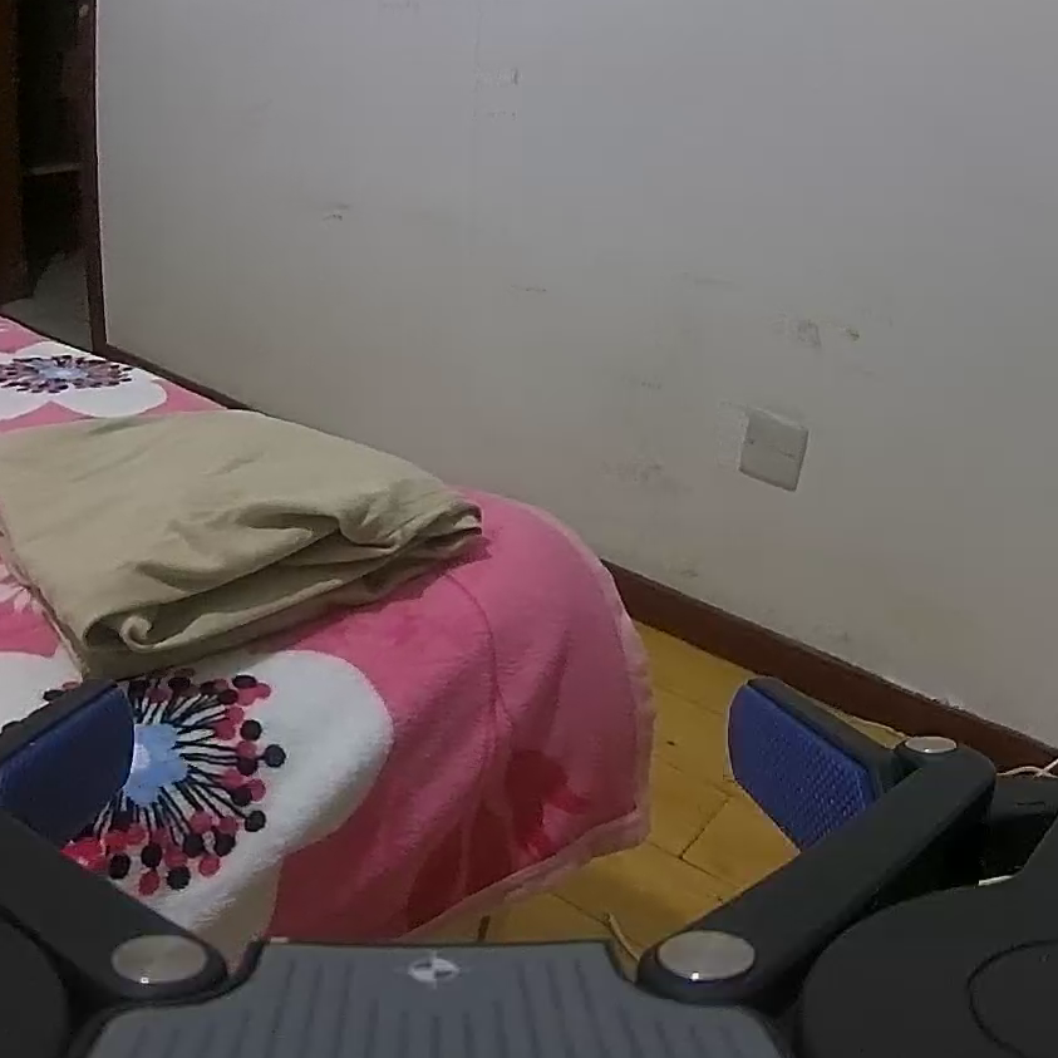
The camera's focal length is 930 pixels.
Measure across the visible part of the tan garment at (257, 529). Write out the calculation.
Physical size ≈ 24.1 cm
Endpoints: (6, 561), (470, 503)
Size in the image = √((470 - 6)² + (561 - 503)²) = 468 px
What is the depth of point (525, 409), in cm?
140.0
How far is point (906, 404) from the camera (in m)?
1.011
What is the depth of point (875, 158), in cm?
94.7
